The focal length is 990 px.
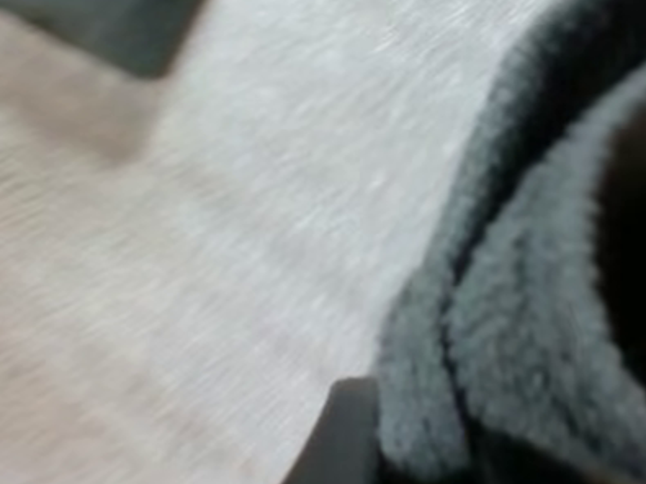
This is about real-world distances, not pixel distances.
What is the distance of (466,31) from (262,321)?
5.22 inches

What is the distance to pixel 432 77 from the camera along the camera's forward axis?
1.208 feet

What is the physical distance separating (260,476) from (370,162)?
12.2 centimetres

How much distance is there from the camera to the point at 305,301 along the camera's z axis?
1.222ft

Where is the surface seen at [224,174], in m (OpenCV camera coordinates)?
(-0.039, -0.027, 0.398)

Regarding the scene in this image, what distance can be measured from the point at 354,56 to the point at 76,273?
146mm

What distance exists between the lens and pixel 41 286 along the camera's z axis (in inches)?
16.69

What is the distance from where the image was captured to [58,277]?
0.421 meters

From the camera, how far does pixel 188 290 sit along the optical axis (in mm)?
394

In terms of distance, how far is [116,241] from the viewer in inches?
16.26

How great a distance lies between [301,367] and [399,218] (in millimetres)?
66

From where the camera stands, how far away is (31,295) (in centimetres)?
42.5

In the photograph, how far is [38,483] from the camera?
0.405 meters

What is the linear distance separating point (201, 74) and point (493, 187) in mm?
312

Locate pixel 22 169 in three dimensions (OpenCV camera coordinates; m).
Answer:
(-0.130, -0.032, 0.441)

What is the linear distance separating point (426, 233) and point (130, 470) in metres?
0.147

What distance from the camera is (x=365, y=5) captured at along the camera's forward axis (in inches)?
15.20

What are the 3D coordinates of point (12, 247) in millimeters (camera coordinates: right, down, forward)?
(-132, 2, 434)
